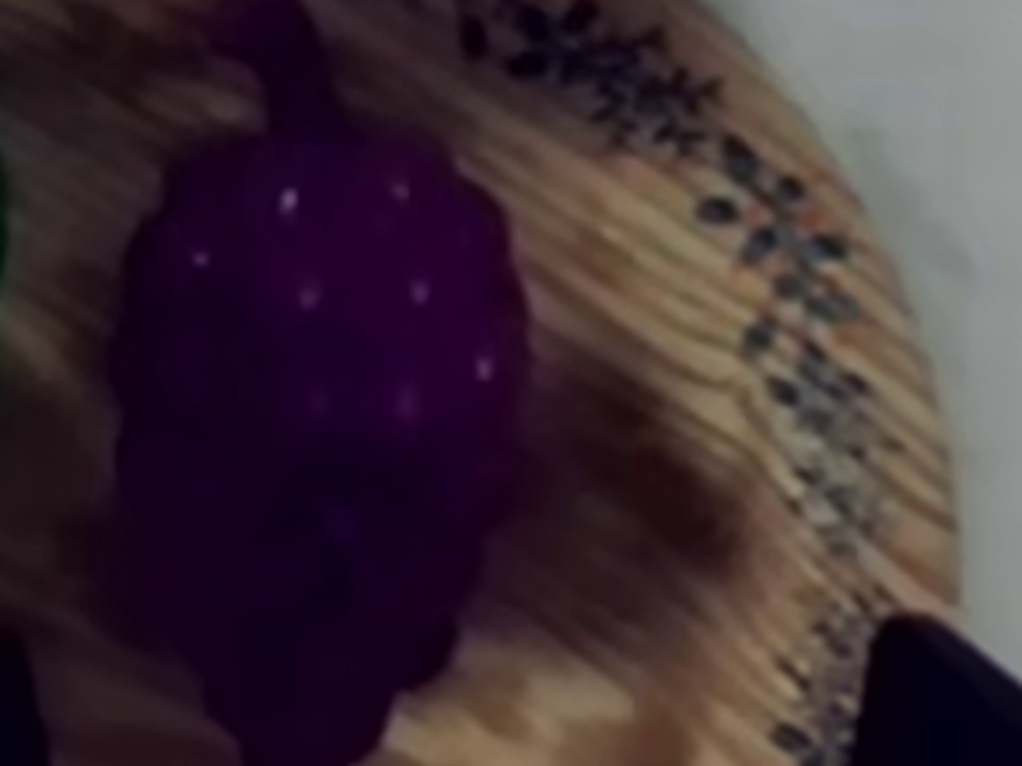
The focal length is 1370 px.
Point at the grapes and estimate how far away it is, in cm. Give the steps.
Position in the image: (316, 428)
Edges: (118, 326), (512, 482)
Size in the image = √((512 - 118)² + (482 - 326)²) = 424 px
Real size ≈ 6.3 cm
Depth = focal length · real size / size in the image = 1370 · 6.3 / 424 = 20.4 cm
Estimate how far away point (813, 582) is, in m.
0.235
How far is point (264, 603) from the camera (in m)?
0.195
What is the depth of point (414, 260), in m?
0.189
